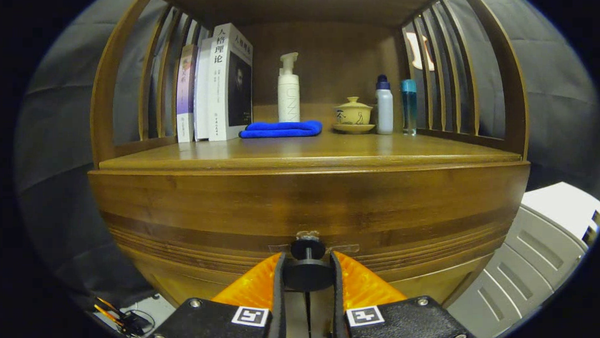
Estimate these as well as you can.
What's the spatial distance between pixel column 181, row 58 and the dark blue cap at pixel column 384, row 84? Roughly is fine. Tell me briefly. ~41 cm
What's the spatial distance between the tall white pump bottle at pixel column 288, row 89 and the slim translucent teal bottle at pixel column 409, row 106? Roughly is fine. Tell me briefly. ~25 cm
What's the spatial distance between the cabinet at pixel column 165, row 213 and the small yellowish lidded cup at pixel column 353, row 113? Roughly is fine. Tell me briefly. ~34 cm
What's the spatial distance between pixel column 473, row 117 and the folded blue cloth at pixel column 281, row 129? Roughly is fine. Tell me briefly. ~32 cm
